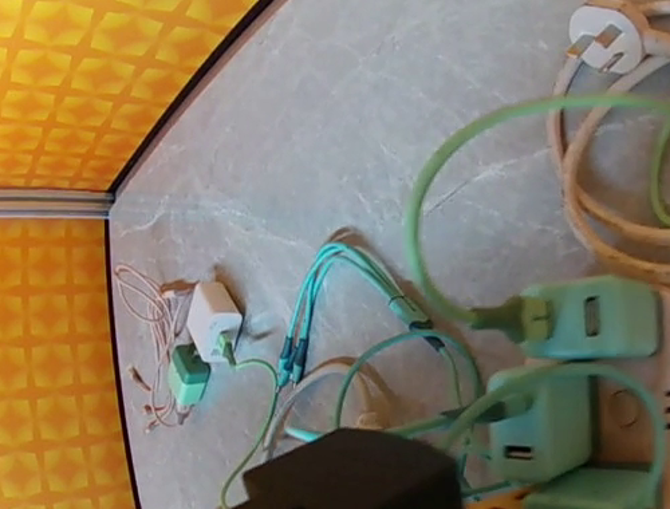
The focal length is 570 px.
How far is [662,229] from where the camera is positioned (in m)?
0.208

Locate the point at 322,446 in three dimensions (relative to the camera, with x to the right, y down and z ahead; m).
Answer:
(-0.003, 0.044, 0.124)

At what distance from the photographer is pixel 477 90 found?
29.4cm

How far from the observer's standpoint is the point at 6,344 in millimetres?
699

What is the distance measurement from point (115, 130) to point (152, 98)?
0.283ft

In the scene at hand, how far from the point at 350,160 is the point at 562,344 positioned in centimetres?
22.5

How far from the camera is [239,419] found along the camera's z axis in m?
0.476

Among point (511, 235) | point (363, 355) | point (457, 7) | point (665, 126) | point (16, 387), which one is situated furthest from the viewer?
point (16, 387)

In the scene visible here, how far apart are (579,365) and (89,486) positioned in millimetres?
746

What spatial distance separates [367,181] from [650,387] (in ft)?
0.729

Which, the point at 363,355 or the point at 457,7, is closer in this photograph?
the point at 457,7

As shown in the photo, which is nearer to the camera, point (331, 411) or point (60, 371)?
point (331, 411)

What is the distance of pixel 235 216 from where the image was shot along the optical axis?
1.619 feet

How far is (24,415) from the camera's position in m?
0.684

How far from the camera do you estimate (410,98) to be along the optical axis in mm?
334

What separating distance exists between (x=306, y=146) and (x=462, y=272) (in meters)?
0.172

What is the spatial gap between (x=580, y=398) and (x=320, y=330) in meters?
0.225

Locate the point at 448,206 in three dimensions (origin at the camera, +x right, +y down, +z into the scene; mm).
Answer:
(62, -27, 307)

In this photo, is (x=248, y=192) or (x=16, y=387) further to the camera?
(x=16, y=387)

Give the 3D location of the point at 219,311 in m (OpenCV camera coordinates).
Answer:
(-0.096, 0.045, 0.459)

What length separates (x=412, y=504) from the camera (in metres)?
0.098

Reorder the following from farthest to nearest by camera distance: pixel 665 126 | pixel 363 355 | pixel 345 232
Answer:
pixel 345 232 > pixel 363 355 > pixel 665 126

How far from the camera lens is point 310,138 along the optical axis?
0.412 m
